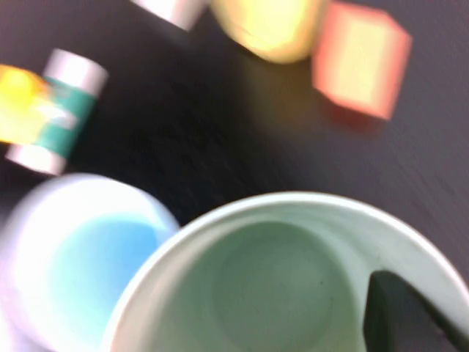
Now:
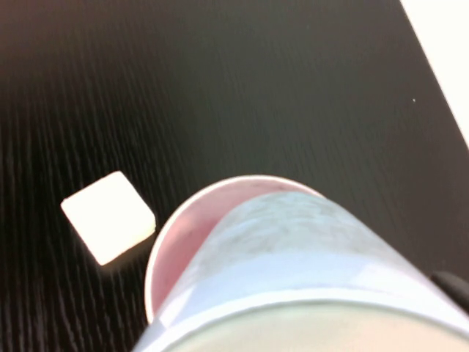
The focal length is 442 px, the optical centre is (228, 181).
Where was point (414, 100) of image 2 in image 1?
out of view
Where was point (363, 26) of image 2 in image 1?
out of view
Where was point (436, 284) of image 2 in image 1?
on the gripper
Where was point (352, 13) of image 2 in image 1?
out of view
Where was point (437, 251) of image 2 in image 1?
out of view
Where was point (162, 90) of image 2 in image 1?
out of view
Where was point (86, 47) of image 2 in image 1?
out of view
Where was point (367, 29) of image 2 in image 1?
out of view
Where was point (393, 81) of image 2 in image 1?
out of view
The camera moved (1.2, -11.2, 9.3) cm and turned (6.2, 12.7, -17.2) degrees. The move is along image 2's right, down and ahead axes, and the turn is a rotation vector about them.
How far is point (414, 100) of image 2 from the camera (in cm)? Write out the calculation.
In image 1: out of view, so can't triangulate
Depth ≈ 33.7 cm
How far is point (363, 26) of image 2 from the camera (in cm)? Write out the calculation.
In image 1: out of view, so can't triangulate
Depth ≈ 35.7 cm
